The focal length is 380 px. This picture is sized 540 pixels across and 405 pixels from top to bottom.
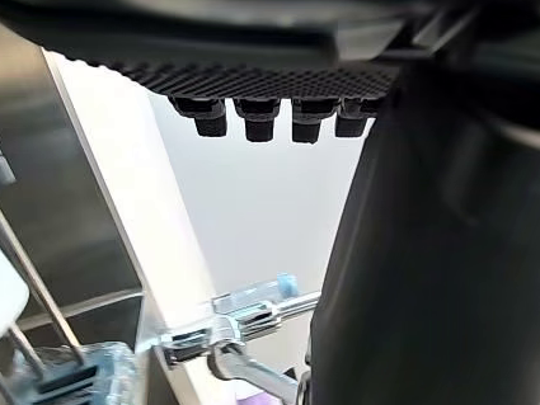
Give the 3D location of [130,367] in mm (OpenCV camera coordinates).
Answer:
(-103, 122, 282)

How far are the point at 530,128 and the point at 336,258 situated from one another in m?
0.04

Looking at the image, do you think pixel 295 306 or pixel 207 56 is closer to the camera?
pixel 207 56

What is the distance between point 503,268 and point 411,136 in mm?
20

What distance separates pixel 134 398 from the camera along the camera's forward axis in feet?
0.89

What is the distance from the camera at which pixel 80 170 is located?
0.34 m

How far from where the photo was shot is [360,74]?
0.06 m

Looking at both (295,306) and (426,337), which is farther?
(295,306)

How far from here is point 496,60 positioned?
0.04 m

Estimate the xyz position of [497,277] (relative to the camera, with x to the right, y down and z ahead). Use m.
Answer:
(0.029, 0.010, 0.048)

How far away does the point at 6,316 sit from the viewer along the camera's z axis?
164 mm

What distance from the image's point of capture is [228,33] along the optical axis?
49mm

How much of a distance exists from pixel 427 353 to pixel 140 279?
1.269 feet

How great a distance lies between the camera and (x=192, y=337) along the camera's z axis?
0.40 metres

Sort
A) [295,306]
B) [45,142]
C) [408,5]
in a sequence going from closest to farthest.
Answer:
[408,5] → [45,142] → [295,306]

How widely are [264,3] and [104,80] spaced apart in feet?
1.77

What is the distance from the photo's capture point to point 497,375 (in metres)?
0.05

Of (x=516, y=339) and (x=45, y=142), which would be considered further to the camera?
(x=45, y=142)

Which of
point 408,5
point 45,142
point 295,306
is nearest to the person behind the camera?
point 408,5

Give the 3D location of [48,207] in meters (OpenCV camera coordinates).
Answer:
(-0.199, 0.004, 0.343)

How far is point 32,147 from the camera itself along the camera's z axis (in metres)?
0.32

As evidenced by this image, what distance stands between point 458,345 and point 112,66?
0.07 m

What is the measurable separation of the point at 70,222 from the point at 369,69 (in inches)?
14.24
